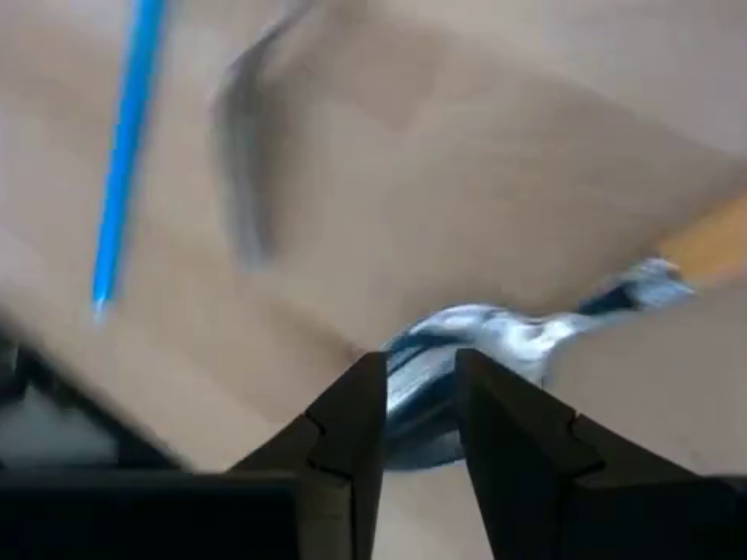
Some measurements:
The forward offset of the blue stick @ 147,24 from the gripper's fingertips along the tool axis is 0.085 metres.
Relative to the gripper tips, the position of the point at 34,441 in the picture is lower.
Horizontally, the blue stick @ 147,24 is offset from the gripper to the left.
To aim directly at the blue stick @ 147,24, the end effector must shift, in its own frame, up.
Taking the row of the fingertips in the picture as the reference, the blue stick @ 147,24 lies above it.
